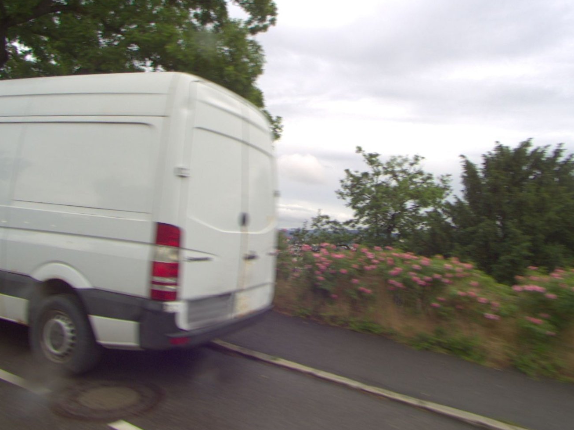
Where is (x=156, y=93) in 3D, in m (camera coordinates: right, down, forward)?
(-1.05, -0.94, 3.57)

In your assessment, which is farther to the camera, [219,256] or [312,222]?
[312,222]

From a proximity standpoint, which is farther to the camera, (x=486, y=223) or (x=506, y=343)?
(x=486, y=223)

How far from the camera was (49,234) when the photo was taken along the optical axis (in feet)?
12.4

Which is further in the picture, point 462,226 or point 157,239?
point 462,226

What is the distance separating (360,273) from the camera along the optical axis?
7.10 meters

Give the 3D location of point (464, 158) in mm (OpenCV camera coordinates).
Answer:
(5769, -1772, 14051)

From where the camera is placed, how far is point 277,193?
4911 mm

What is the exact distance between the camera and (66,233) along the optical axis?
3.69 metres

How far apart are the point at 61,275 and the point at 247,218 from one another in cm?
168

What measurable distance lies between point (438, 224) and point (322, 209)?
12519mm

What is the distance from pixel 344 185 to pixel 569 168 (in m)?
14.6

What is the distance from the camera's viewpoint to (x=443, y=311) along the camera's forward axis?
6.01 metres

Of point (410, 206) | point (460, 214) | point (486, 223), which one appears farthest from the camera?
point (410, 206)

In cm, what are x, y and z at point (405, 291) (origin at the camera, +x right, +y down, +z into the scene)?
(195, 120, 702)

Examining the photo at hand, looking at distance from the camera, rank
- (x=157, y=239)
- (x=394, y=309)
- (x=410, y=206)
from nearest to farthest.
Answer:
(x=157, y=239) → (x=394, y=309) → (x=410, y=206)

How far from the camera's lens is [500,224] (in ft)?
47.0

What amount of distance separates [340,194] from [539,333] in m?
23.0

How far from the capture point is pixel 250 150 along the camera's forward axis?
4.27 m

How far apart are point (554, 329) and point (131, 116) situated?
17.2 ft

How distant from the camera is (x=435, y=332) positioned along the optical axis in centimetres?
588

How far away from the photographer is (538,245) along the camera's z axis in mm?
11518

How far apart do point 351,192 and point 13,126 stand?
24052 millimetres
